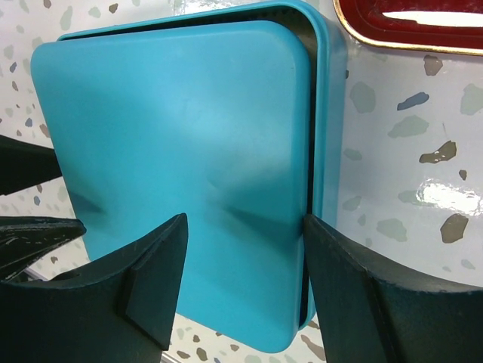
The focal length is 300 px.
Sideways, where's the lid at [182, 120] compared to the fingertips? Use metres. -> 0.032 m left
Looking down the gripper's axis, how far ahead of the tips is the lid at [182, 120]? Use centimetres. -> 4.1 cm
